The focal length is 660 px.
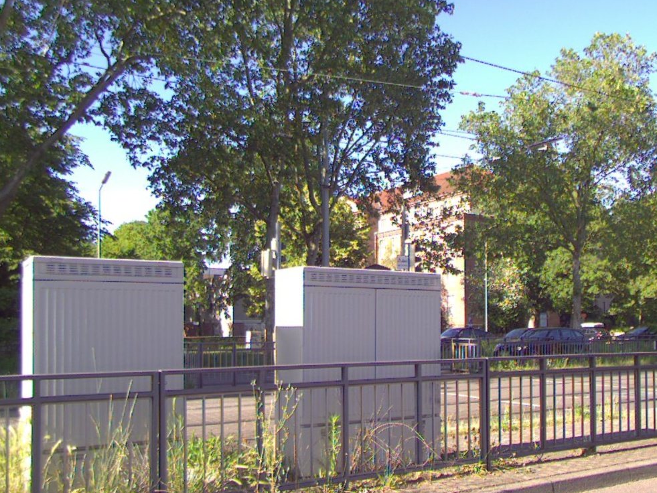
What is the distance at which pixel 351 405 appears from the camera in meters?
5.33

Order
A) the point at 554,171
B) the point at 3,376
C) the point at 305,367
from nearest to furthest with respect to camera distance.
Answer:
the point at 3,376
the point at 305,367
the point at 554,171

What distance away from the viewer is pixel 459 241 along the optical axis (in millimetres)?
32032

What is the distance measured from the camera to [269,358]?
18.1 ft

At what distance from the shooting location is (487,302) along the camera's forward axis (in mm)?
57856

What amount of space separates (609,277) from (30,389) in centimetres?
6203

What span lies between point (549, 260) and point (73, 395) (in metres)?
61.7

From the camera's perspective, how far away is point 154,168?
78.5ft

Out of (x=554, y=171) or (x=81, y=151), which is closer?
(x=554, y=171)

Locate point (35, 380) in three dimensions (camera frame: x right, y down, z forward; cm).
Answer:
(-187, 83, 417)

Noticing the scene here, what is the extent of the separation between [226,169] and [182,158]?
4966 mm

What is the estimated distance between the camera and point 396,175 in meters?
29.1

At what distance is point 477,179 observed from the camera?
3838 cm

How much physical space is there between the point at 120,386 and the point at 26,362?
61 centimetres

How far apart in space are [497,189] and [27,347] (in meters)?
34.3

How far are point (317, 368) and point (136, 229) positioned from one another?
6693 centimetres

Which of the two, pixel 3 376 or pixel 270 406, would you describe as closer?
pixel 3 376

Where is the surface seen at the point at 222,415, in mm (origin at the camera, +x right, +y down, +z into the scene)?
(-1501, 2286, 9140)

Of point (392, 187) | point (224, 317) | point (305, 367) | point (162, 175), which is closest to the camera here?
point (305, 367)

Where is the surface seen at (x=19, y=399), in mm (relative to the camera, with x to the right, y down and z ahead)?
(-1798, 855, 3796)

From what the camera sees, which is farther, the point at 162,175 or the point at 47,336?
the point at 162,175

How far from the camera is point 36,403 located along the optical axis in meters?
4.10

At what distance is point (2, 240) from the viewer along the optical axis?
1477 inches
